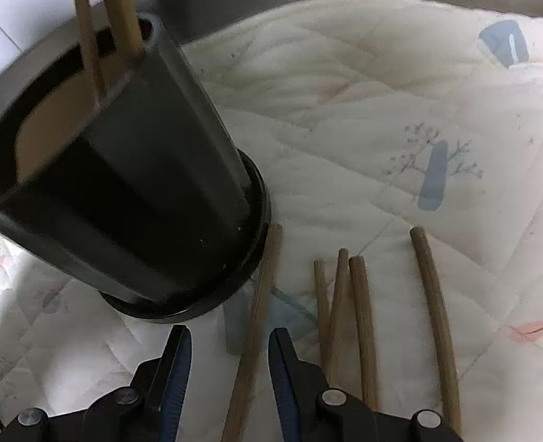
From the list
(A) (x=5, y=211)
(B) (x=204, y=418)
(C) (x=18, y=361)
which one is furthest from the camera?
(C) (x=18, y=361)

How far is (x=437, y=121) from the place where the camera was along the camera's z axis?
0.565 ft

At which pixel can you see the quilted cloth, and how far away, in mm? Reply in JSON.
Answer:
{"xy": [435, 98], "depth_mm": 181}

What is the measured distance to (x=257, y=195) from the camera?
0.531 ft

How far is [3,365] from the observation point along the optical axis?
16.5 cm

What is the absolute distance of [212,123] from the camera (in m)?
0.113

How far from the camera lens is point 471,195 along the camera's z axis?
145mm

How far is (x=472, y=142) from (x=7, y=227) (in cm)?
22.3

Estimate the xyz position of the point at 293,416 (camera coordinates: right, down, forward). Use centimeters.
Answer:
(0.7, 5.2, 7.5)

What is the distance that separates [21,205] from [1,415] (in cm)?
21.5

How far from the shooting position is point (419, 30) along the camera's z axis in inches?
6.95

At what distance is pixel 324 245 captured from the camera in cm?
15.5

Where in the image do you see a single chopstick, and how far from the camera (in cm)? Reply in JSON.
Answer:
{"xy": [252, 360], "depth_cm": 13.3}

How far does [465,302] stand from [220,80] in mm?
208

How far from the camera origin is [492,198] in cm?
14.1

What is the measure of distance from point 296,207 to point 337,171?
0.031 metres

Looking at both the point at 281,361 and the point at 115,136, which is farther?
the point at 281,361

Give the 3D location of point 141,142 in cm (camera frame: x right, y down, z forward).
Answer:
(-3.5, -2.2, 8.1)

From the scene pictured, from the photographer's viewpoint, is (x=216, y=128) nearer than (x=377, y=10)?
Yes
